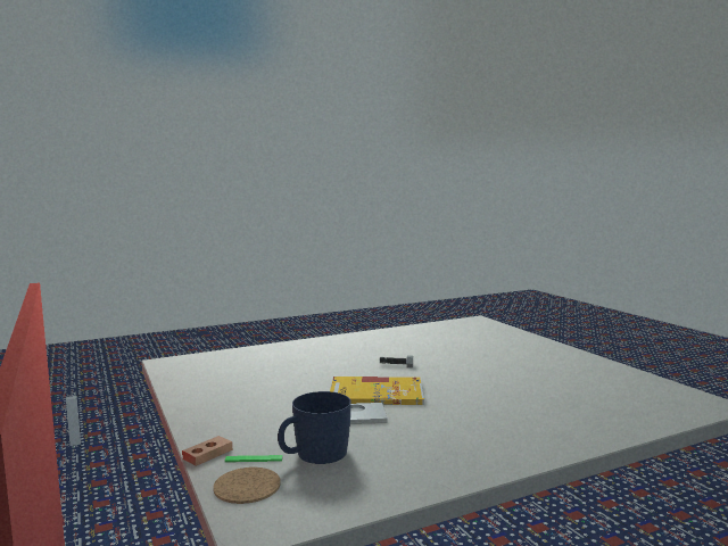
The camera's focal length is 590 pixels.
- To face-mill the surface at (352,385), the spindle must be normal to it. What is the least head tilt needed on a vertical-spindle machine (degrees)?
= 0
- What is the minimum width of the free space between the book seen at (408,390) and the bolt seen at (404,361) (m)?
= 0.09
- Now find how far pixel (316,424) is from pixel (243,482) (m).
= 0.13
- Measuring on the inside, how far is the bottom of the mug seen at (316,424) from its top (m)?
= 0.08
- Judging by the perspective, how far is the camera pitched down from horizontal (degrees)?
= 9
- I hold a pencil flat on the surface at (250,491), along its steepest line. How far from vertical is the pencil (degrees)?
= 90
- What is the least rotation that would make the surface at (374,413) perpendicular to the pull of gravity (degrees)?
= 1
